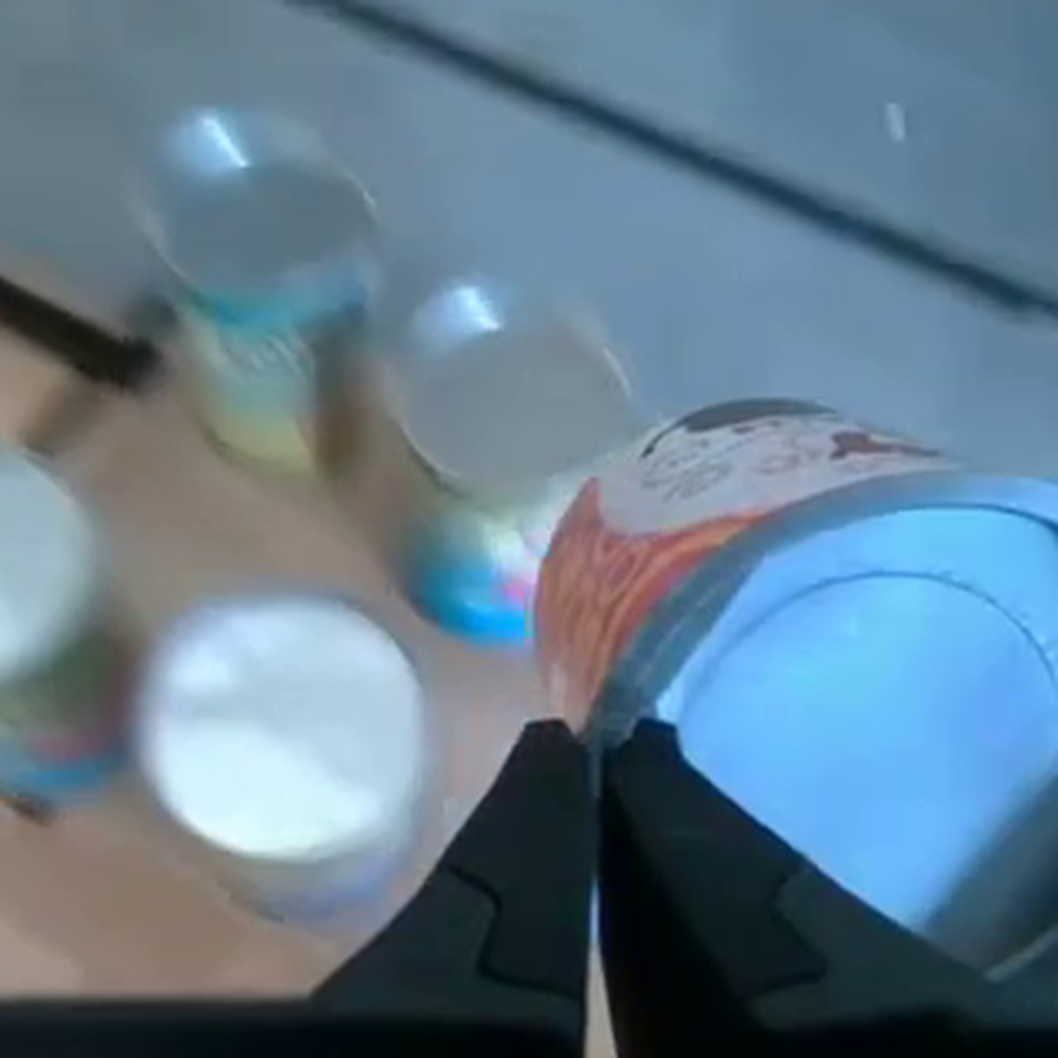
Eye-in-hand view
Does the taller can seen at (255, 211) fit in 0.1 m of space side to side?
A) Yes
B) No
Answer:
A) Yes
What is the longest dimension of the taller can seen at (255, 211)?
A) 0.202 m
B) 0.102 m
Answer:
B) 0.102 m
